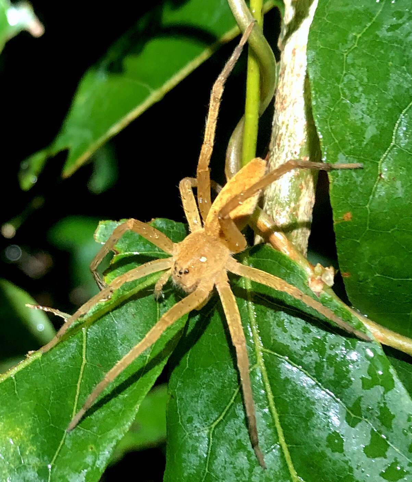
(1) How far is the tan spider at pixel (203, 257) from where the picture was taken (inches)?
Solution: about 4 inches
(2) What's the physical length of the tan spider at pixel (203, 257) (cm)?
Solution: about 7 centimeters
